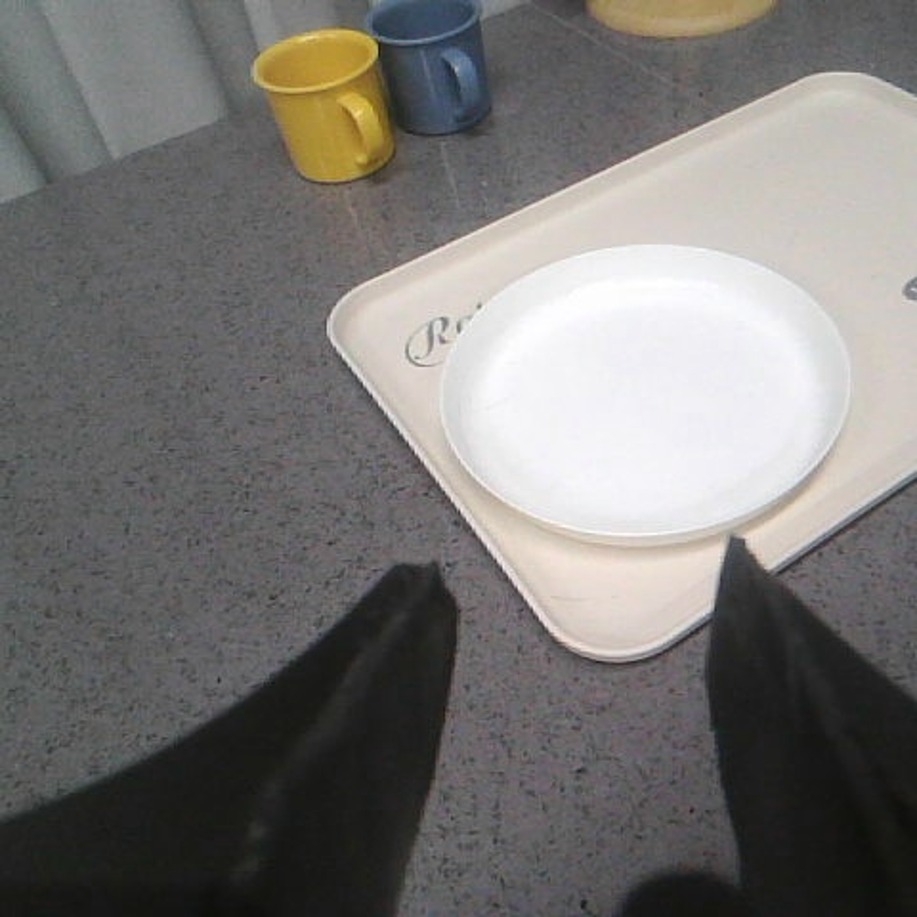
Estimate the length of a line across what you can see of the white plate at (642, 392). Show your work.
Actual size ≈ 18.1 cm
Edge pixels: (442, 394), (849, 394)
Size in pixels = 849 − 442 = 407 px
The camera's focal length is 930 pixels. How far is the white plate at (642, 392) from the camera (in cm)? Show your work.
Depth = focal length × actual size / size in pixels = 930 × 18.1 / 407 = 41.4 cm
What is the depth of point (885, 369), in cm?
43.4
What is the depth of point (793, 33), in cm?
66.9
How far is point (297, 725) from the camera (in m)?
0.079
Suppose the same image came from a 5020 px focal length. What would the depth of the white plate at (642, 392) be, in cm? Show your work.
Depth = focal length × actual size / size in pixels = 5020 × 18.1 / 407 = 223.2 cm
